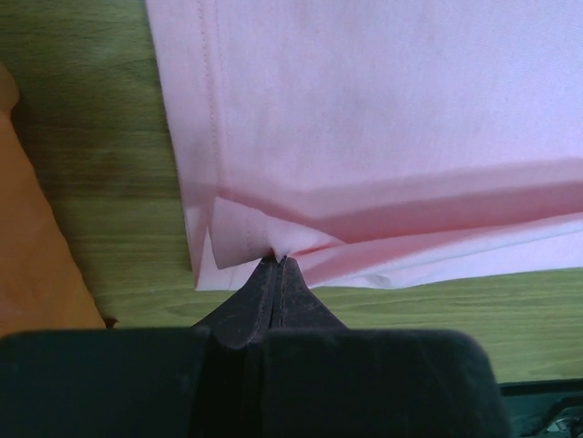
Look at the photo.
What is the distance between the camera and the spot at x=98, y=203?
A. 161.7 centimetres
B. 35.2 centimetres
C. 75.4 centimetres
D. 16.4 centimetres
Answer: D
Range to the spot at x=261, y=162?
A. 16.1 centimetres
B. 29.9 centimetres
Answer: A
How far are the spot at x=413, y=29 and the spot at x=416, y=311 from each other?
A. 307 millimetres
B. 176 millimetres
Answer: B
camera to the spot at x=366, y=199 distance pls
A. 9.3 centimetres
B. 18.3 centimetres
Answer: B
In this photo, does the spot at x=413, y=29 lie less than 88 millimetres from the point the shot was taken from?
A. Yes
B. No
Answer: B
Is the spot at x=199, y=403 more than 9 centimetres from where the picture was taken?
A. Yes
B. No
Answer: B
